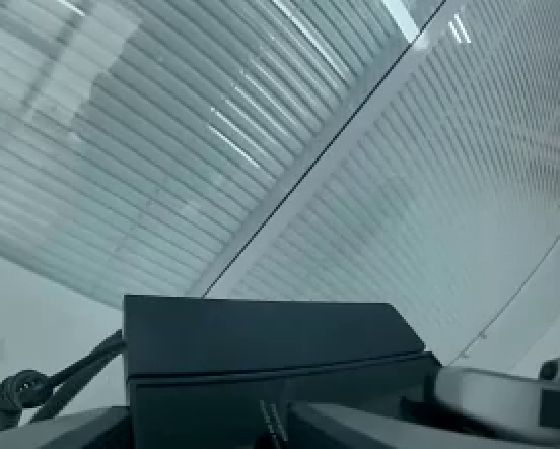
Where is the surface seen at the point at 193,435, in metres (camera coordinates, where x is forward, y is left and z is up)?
(0.082, 0.025, -0.068)

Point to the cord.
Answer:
[41,389]

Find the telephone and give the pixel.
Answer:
(252, 380)

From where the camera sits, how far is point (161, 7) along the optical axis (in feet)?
1.07

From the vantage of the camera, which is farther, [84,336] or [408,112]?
[408,112]

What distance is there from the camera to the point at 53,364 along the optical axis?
25.7 cm

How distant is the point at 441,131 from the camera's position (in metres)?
0.60

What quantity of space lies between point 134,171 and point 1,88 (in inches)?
8.37

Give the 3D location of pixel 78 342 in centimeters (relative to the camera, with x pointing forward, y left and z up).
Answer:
(31.0, 24.9, -14.7)

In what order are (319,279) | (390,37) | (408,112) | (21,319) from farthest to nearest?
(319,279) → (408,112) → (390,37) → (21,319)

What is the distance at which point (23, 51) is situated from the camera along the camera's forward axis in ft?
0.88

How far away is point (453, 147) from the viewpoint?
632 mm

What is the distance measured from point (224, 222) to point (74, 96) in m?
0.29

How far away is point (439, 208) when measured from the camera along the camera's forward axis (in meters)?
0.69

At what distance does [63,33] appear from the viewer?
28.5cm

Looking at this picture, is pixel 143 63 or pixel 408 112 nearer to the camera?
pixel 143 63

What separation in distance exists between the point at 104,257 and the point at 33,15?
14.02 inches

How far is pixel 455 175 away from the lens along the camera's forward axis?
66.9cm

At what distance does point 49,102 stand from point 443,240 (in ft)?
2.74
